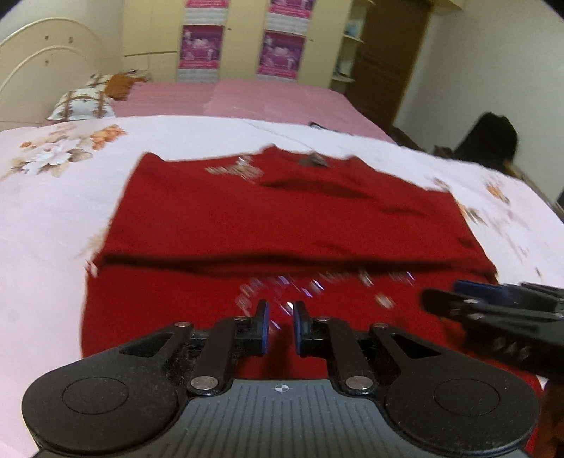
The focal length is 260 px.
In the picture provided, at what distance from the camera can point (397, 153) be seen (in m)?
0.454

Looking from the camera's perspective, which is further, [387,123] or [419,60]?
[387,123]

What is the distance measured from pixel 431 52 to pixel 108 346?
363.5 cm

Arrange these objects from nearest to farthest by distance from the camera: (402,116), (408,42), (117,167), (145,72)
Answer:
(117,167), (145,72), (408,42), (402,116)

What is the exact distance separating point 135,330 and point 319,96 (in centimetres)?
178.4

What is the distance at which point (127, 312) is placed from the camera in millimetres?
145

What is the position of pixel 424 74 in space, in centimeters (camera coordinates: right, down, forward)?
(174.2, -205.7, 237.1)

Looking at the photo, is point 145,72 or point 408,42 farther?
point 408,42

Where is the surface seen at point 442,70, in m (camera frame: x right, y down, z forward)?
(1.811, -1.950, 2.064)

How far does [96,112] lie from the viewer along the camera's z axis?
894 mm

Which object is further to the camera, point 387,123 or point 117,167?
point 387,123

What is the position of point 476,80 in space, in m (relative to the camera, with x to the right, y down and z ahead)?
(1.901, -1.595, 1.653)

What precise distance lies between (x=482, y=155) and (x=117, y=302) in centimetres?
248.0

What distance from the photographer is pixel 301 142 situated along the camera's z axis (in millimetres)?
393

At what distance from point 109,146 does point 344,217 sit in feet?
1.102

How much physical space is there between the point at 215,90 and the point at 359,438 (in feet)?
5.557

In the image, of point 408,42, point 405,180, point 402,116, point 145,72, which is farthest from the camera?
point 402,116

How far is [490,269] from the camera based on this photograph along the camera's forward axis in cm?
25.3

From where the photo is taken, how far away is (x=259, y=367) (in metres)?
0.150

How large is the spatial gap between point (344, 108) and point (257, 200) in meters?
1.464

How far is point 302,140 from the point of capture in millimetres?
398

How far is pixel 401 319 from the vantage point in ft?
0.610

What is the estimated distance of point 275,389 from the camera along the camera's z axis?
0.059m
